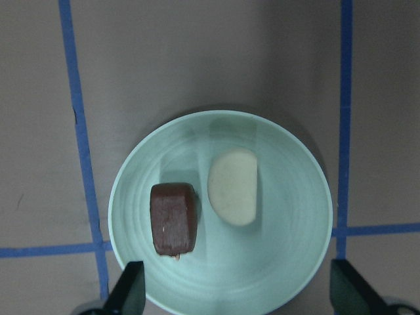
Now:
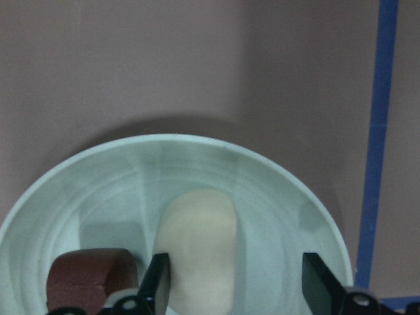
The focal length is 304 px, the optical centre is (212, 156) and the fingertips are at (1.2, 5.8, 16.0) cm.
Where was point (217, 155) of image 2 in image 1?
[246, 124]
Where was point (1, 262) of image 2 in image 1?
[117, 192]
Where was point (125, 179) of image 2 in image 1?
[189, 142]
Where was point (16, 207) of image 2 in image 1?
[130, 155]
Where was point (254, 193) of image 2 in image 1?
[269, 150]
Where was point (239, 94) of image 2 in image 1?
[260, 89]
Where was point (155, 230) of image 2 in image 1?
[207, 174]
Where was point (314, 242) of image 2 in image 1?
[307, 181]
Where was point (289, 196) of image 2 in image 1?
[291, 150]
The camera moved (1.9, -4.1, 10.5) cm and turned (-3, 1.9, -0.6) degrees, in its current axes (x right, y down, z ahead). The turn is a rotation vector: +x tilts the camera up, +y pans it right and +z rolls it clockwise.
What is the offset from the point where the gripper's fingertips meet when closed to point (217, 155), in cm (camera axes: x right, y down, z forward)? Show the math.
Same point in image 1: (246, 124)
Lens distortion: small
With the camera's turn undone = (246, 124) rotated by (3, -1.9, 0.6) degrees = (236, 108)
Disparity in y = 108 - 155 = -47 px
Pixels from centre = 108 - 156 = -48 px
Depth = (focal length * move down - pixels from centre * move ahead) / disparity = (304 * (-4.1) - (-48) * 10.5) / (-47) = (-1246.4 - (-504)) / (-47) = -742.4 / (-47) = 15.8 cm
Right of the camera = (x - centre x) * depth / focal length = (217 - 212) * 15.8 / 304 = 0.3 cm
Down from the camera = (y - centre y) * depth / focal length = (155 - 156) * 15.8 / 304 = -0.1 cm
Offset = (right, down, depth) - fingertips = (0.3, -0.1, 15.8) - (1.2, 5.8, 16.0) = (-0.9, -5.9, -0.2) cm
Would the fingertips close on that exact spot? no
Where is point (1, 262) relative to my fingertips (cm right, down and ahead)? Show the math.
Same point in image 1: (117, 192)
Lens distortion: small
With the camera's turn undone = (117, 192) rotated by (3, -1.9, 0.6) degrees = (106, 175)
Disparity in x = 106 - 1 = 105 px
Pixels from centre = 106 - 212 = -106 px
Depth = (focal length * move right - pixels from centre * move ahead) / disparity = (304 * 1.9 - (-106) * 10.5) / 105 = (577.6 - (-1113)) / 105 = 1690.6 / 105 = 16.1 cm
Right of the camera = (x - centre x) * depth / focal length = (1 - 212) * 16.1 / 304 = -11.2 cm
Down from the camera = (y - centre y) * depth / focal length = (262 - 156) * 16.1 / 304 = 5.6 cm
Offset = (right, down, depth) - fingertips = (-11.2, 5.6, 16.1) - (1.2, 5.8, 16.0) = (-12.4, -0.2, 0.1) cm
Would the fingertips close on that exact spot? no
